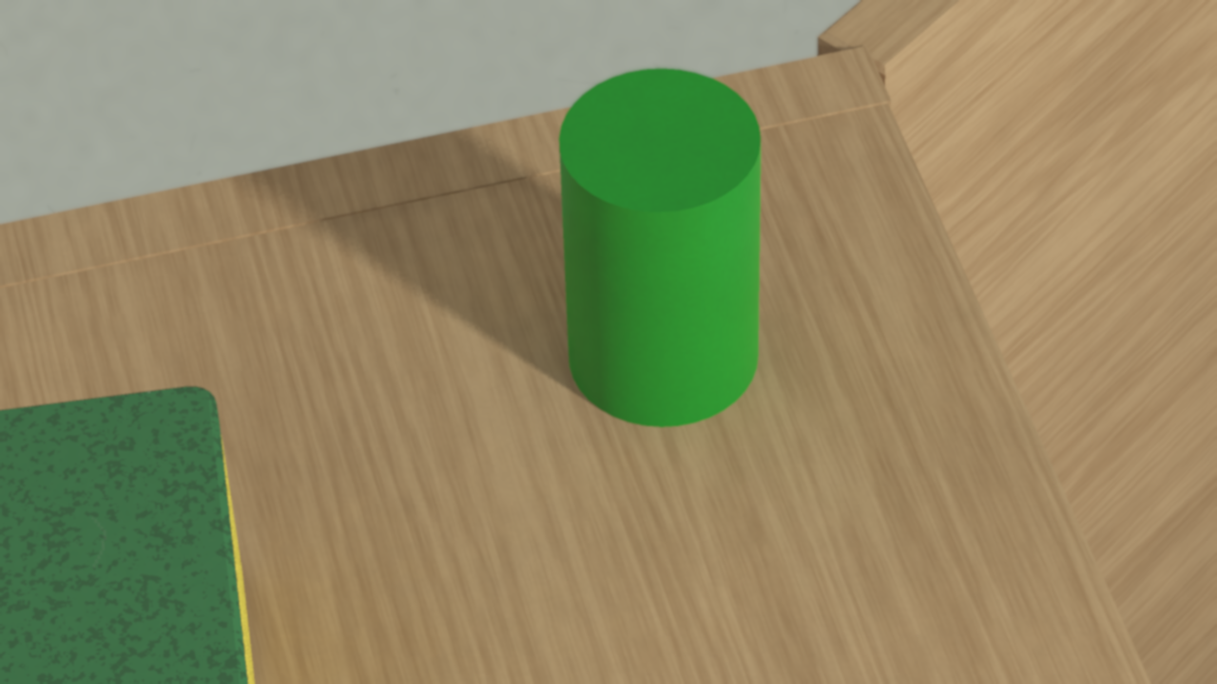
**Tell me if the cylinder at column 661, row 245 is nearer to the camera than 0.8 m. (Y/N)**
Y

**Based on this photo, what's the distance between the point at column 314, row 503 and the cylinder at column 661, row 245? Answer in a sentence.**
A string stretched from the point at column 314, row 503 to the cylinder at column 661, row 245 would measure 0.066 m.

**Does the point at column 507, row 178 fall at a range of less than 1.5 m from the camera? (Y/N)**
Y

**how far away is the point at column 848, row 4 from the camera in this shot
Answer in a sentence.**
The depth of the point at column 848, row 4 is 2.375 m.

